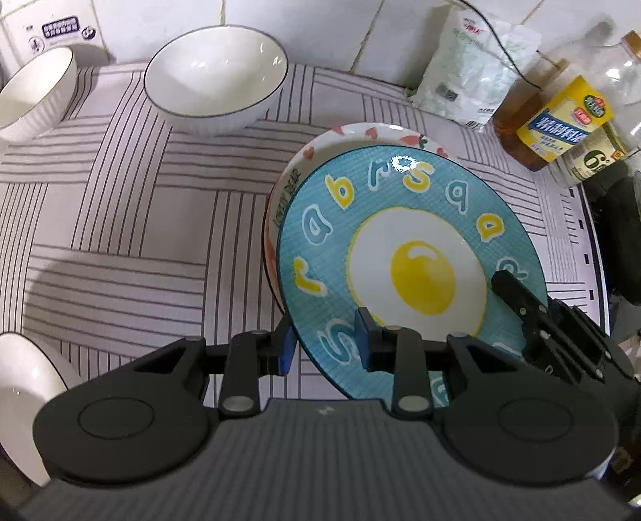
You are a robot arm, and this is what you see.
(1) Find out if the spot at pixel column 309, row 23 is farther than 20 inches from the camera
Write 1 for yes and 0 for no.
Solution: 0
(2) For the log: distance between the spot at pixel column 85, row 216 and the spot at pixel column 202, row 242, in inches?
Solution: 4.5 inches
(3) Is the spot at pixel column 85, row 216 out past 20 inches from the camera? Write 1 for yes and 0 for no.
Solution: 0
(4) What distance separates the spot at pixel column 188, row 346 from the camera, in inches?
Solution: 3.3 inches
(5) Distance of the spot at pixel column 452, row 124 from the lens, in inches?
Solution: 12.2 inches
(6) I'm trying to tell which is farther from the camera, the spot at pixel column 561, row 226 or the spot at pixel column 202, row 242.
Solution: The spot at pixel column 561, row 226
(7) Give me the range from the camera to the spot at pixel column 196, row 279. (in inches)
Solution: 8.0 inches
